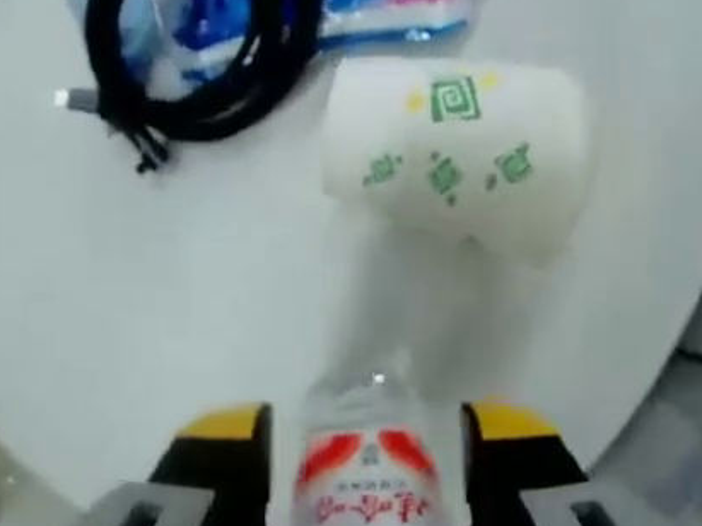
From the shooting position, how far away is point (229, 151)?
158mm

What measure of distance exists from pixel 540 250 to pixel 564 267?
0.073m

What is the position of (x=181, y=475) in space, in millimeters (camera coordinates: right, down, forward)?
(-38, 48, 65)

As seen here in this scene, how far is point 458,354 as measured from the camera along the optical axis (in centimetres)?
18.3

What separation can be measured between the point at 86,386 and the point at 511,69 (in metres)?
0.308

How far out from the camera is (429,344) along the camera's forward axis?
0.181 metres

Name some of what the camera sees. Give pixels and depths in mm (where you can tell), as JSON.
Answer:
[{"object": "table", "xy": [55, 316], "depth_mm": 187}, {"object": "bottle", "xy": [362, 509], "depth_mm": 85}, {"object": "cable coil", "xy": [202, 16]}, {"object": "paper cup", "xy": [458, 157], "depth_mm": 102}]

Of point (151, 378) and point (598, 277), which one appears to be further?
point (151, 378)

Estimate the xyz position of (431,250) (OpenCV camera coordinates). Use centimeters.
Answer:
(3.8, -0.6, 16.8)

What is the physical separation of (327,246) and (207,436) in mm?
105

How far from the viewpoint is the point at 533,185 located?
0.327 feet

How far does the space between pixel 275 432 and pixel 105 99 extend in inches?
7.89

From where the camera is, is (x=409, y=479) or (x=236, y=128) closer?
(x=409, y=479)

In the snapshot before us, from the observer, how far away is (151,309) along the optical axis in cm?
18.1

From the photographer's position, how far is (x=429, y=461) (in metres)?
0.109

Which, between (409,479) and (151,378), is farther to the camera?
(151,378)

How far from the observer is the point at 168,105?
0.132 m

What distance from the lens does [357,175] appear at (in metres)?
0.114
